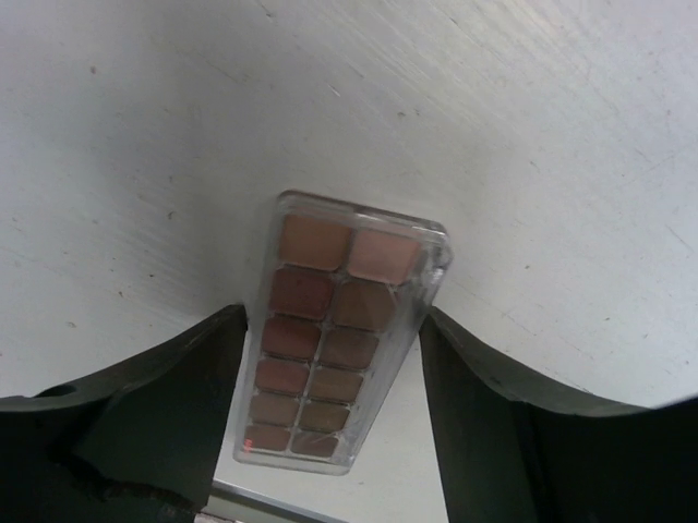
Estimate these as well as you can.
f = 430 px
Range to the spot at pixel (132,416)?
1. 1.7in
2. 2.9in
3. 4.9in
2
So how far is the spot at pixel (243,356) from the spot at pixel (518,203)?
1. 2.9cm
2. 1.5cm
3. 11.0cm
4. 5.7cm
3
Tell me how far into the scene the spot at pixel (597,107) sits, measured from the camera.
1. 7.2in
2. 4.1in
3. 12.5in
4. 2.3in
2
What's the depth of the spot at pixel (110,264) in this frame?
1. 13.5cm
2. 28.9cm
1
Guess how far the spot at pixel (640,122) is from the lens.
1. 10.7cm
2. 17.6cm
1
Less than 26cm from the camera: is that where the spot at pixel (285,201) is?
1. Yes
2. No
1
